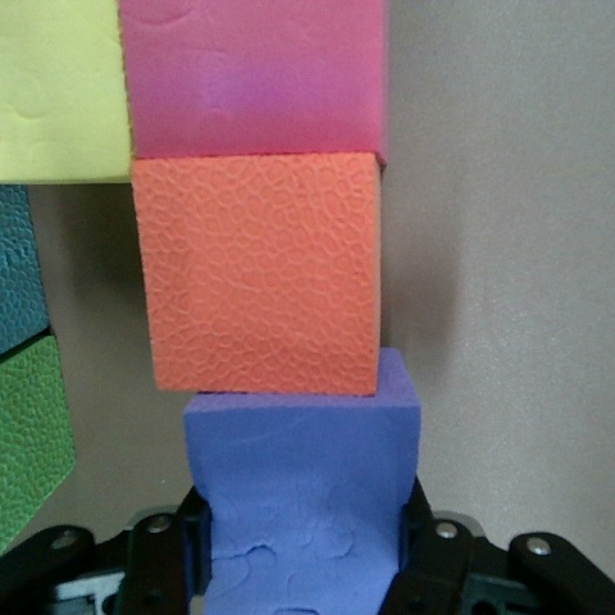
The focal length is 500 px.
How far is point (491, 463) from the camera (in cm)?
19.3
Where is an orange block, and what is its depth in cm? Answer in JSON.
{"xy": [260, 276], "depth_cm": 12.0}
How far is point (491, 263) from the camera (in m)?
0.174
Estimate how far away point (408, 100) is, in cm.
16.4
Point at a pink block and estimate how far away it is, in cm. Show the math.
Position in the image: (249, 77)
Edges: (128, 81), (385, 81)
Apparent span = 385 - 128 = 257 px
Actual span ~ 6.0 cm
Distance = focal length * actual span / apparent span = 500 * 6.0 / 257 = 11.7 cm
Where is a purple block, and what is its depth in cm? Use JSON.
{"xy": [303, 481], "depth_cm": 12.6}
